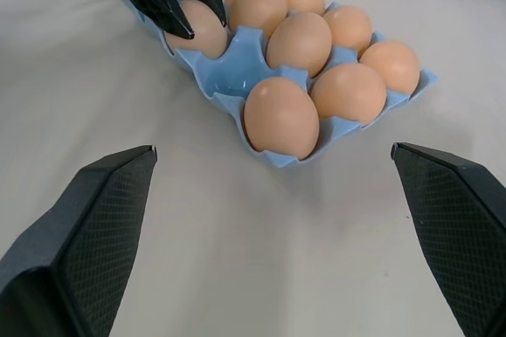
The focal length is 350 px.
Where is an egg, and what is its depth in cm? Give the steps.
Pixel: (280, 115)
Edges: (244, 108), (318, 123)
Size in pixels = sqrt((318 - 244)**2 + (123 - 108)**2) = 76 px
True size ~ 4.1 cm
Depth = focal length * true size / size in pixels = 350 * 4.1 / 76 = 18.9 cm
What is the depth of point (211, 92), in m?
0.22
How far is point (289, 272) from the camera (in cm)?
16.4
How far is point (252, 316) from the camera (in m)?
0.15
